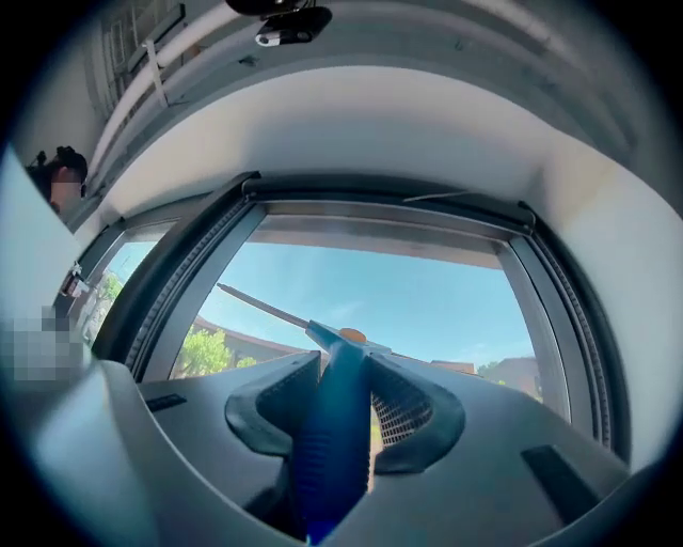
the spot at pixel [235, 251] z-depth:
35 centimeters
the spot at pixel [334, 332] depth estimate:
13 centimeters
the spot at pixel [365, 172] range from camera:
40 centimeters
farther of the spot at pixel [300, 361] and the spot at pixel [257, 139]:
the spot at pixel [257, 139]
the spot at pixel [337, 221] z-depth:
45 centimeters
3D dist the spot at pixel [342, 209] to the spot at pixel [257, 139]:
34 centimeters
the spot at pixel [342, 209] observed depth:
41 centimeters
